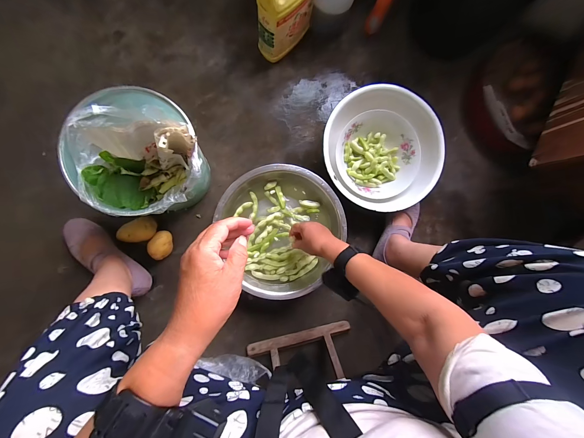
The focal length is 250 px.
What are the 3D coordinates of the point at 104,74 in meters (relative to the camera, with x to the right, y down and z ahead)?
(-0.449, -0.346, 0.592)

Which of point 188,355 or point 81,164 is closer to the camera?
point 188,355

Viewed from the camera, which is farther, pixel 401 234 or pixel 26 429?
pixel 401 234

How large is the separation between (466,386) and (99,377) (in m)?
0.36

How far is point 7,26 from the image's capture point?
594 mm

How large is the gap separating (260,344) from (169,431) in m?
0.46

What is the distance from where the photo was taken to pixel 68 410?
221mm

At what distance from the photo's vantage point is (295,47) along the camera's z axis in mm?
652

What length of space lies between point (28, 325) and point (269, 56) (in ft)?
2.81

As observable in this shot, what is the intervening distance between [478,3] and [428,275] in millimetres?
612

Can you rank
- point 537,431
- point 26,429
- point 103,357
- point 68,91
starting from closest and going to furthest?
point 537,431 < point 26,429 < point 103,357 < point 68,91

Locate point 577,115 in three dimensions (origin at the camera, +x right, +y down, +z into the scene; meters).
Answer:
(0.586, -0.212, 0.509)

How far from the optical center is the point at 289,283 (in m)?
0.61

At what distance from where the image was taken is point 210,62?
632mm

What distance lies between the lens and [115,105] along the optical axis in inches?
16.77

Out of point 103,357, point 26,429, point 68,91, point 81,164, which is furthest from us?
point 68,91

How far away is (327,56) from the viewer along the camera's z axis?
679mm

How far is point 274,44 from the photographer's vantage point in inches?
22.62

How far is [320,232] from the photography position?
489mm

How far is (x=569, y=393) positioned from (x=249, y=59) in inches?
32.06

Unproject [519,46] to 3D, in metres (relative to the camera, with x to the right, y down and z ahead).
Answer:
(0.783, -0.592, 0.851)

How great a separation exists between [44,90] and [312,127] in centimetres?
67.5

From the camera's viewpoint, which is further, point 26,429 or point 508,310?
point 508,310
